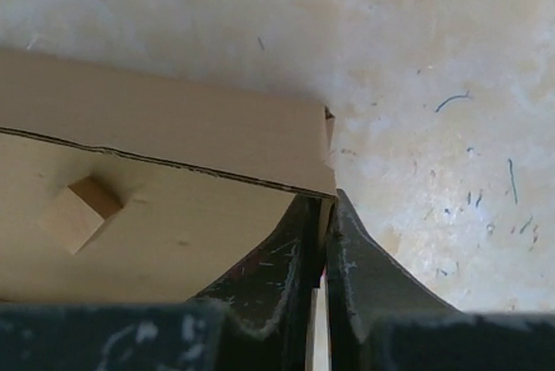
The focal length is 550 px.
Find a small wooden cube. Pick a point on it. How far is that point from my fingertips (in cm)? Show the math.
Where the fingertips would meet: pixel (322, 199), depth ≈ 14.9 cm
Small wooden cube: pixel (87, 205), depth ≈ 26.0 cm
Ahead = object depth - fingertip depth = 26.0 - 14.9 = 11.1 cm
Right of the fingertips ≈ -11.6 cm
Down from the fingertips ≈ 1.9 cm
Straight-line distance = sqrt(ahead^2 + right^2 + down^2) = sqrt(11.1^2 + (-11.6)^2 + 1.9^2) = 16.2 cm
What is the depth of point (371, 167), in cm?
29.0
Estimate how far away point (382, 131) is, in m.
0.29
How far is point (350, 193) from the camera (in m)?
0.29
